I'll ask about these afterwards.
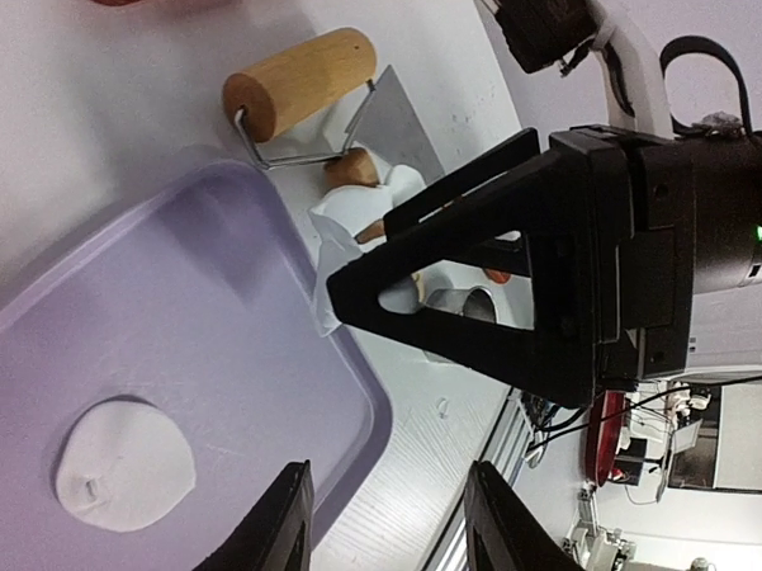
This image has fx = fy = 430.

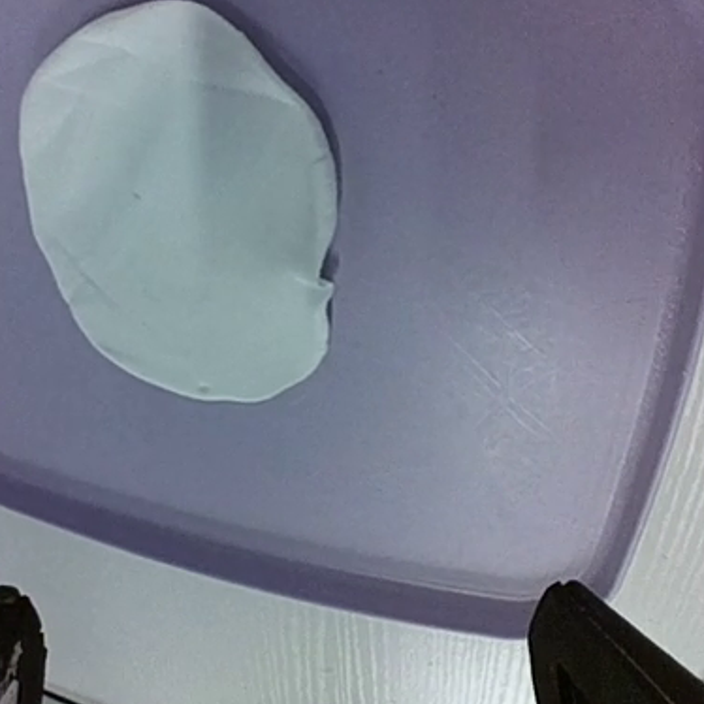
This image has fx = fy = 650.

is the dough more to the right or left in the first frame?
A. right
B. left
B. left

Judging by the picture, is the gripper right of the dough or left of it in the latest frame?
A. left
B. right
B. right

